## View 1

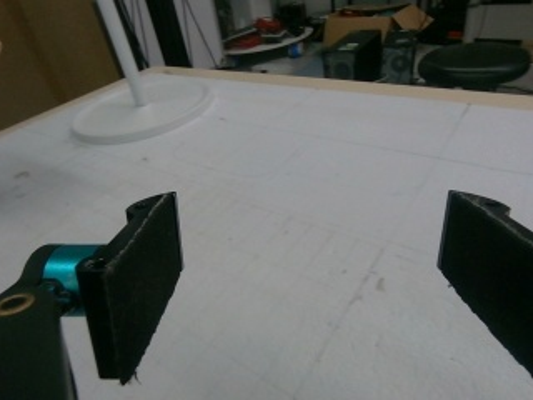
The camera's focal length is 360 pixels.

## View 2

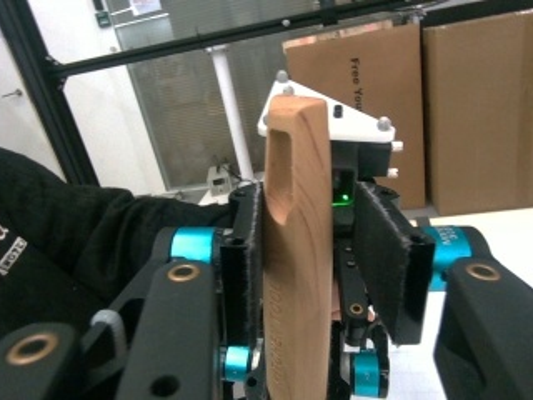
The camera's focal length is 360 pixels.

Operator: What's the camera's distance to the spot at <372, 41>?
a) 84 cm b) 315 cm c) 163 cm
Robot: c) 163 cm
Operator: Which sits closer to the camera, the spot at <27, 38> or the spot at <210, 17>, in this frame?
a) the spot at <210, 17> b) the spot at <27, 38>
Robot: b) the spot at <27, 38>
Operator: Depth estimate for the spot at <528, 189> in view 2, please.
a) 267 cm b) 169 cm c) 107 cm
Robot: b) 169 cm
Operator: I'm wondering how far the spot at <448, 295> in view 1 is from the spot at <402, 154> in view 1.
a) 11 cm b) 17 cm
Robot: b) 17 cm
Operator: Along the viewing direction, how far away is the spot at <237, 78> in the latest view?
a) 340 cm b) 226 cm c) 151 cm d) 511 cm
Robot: b) 226 cm
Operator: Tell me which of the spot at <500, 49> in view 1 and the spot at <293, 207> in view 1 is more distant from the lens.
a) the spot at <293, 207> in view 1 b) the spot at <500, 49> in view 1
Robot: b) the spot at <500, 49> in view 1
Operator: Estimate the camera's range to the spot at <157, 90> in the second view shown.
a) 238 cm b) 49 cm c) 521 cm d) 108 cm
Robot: a) 238 cm
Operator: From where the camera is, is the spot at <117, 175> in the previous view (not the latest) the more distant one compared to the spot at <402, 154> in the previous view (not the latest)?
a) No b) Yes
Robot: b) Yes
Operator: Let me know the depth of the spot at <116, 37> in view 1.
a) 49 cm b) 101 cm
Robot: a) 49 cm
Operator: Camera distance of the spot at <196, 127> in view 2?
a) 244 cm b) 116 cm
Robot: a) 244 cm
